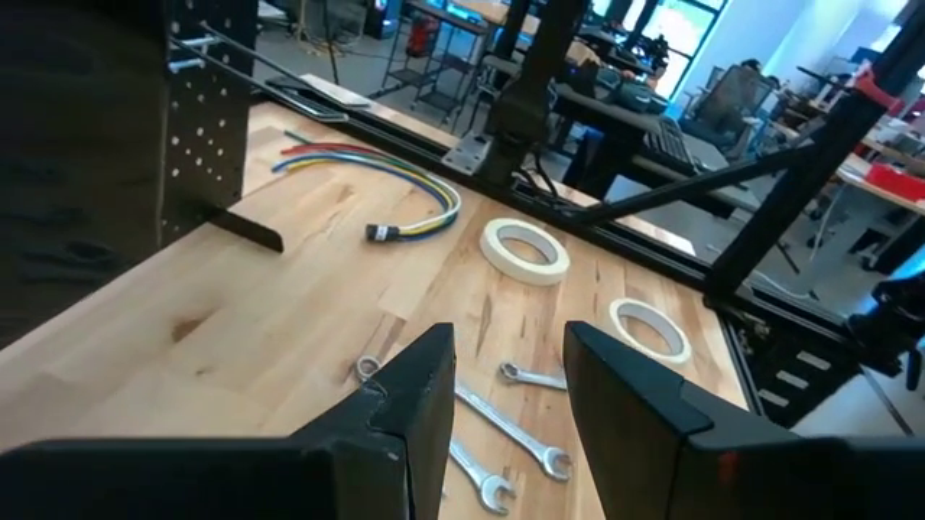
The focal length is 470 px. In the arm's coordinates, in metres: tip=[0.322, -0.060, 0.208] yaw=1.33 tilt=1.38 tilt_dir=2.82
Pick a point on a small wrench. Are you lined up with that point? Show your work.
Small wrench: at (512, 374)
Where the gripper would land if lowered vertically: below the picture
Gap right in the picture ~ 0.109 m
Gap up in the picture ~ 0.216 m
Picture right, in the arm's axes = (cos(yaw), sin(yaw)) = (cos(1.33), sin(1.33)) = (0.238, 0.971)
Picture up, in the arm's axes = (-sin(yaw), cos(yaw)) = (-0.971, 0.238)
Move = gap right * picture right + gap up * picture up = 0.109 * (0.238, 0.971) + 0.216 * (-0.971, 0.238) = (-0.184, 0.157) m
Goal = tip + move = (0.322, -0.060) + (-0.184, 0.157) = (0.138, 0.097) m
Length of the move = sqrt((-0.184)**2 + 0.157**2) = 0.242 m
Lined up (within 0.02 m)? 0.242 >= 0.02, so no
